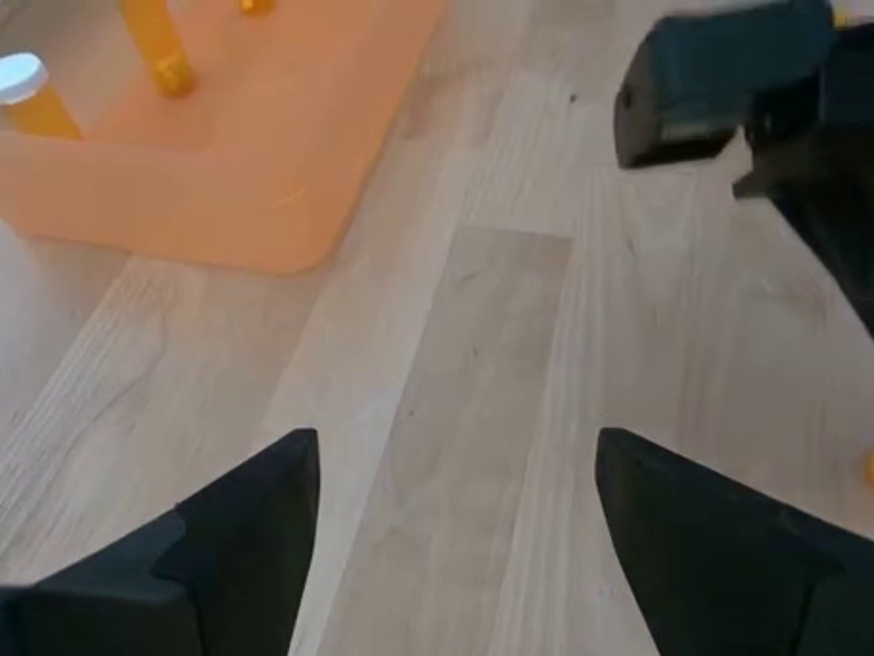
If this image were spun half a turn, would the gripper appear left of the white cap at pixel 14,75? yes
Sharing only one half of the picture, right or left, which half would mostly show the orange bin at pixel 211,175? left
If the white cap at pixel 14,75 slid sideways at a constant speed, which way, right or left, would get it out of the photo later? right
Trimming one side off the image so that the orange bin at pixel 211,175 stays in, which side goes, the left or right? right
